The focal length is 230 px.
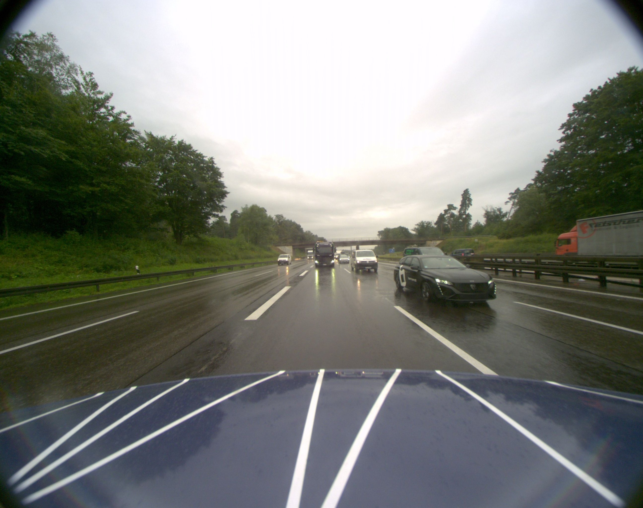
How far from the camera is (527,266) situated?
11.6m

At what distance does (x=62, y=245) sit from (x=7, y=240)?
2166 millimetres

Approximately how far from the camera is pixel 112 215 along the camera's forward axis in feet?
65.3

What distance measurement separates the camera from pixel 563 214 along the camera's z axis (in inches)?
1650

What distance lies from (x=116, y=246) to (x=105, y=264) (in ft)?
22.2

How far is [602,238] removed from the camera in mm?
18722

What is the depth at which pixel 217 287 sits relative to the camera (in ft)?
41.4

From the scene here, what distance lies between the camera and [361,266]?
19440 millimetres

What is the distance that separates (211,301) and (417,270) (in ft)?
25.3

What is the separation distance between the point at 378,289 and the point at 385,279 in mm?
3870

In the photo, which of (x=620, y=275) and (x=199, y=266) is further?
(x=199, y=266)

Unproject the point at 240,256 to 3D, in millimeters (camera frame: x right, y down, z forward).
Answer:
(-13960, -38, 38410)

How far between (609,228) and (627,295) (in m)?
16.7

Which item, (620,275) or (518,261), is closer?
(620,275)

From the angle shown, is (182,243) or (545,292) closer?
(545,292)

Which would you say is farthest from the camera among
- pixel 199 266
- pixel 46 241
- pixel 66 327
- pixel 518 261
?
pixel 199 266

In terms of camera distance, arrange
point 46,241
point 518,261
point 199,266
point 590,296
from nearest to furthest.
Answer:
point 590,296 → point 518,261 → point 46,241 → point 199,266

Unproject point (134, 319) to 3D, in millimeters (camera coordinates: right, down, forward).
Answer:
(-5412, 1794, 6480)

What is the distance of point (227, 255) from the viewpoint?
34400mm

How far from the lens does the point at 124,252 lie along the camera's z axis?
20.1m

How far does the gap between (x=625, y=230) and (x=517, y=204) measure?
51418 millimetres

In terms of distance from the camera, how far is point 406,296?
8404 millimetres

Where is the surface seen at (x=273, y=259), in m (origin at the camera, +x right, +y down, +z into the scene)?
(-11.90, 0.63, 55.00)
